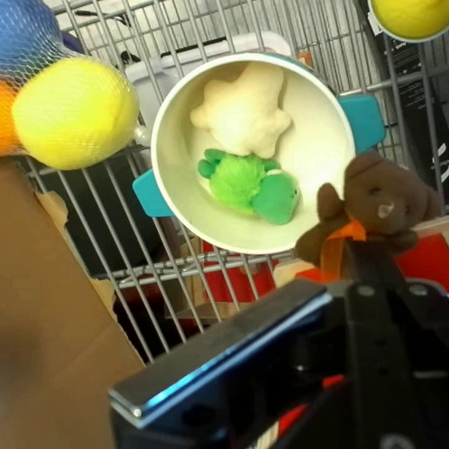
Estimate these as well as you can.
**With +z pointing forward from the camera, does the brown toy @ column 390, row 201 have the lesser z coordinate compared with the pale cream soft toy @ column 243, row 119?**
yes

**Which is nearer the right edge of the frame, the brown toy @ column 390, row 201 or the pale cream soft toy @ column 243, row 119?**
the brown toy

**If a tape measure were stretched from the brown toy @ column 390, row 201 to the pale cream soft toy @ column 243, row 119, which way would it unroll in the image, right or left?**
left

**If you cropped rows off the bottom of the photo one at a time, which of the pale cream soft toy @ column 243, row 119 or the brown toy @ column 390, row 201 would disappear first?**
the brown toy

**If the gripper always grabs whichever remaining object is closest to the camera, would it grab the brown toy @ column 390, row 201 later than the pale cream soft toy @ column 243, row 119?**
no

